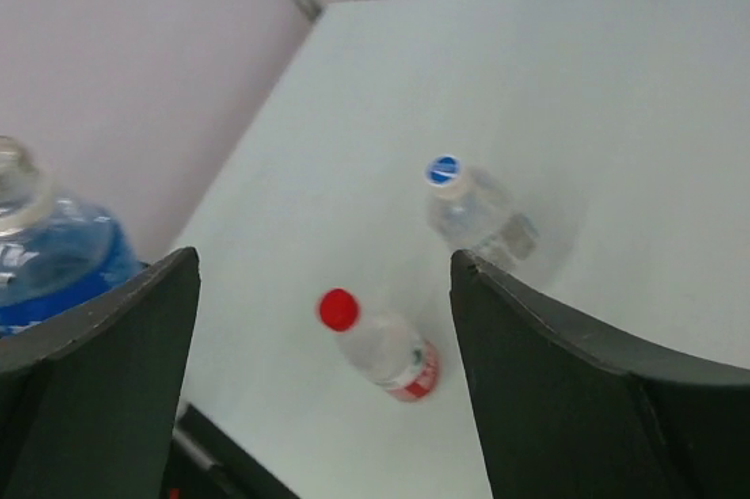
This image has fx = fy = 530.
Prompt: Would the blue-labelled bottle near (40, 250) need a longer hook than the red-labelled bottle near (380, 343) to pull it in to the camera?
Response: No

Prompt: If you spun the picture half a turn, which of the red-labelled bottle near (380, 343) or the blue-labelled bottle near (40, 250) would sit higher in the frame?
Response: The red-labelled bottle

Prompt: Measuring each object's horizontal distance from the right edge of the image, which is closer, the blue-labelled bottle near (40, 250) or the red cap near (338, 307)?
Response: The red cap

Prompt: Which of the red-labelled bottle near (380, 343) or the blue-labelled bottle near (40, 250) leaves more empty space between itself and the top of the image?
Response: The red-labelled bottle

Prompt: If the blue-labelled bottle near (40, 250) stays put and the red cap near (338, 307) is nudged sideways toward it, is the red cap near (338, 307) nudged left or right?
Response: Left

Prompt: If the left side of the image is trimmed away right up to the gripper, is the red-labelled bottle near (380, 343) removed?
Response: No

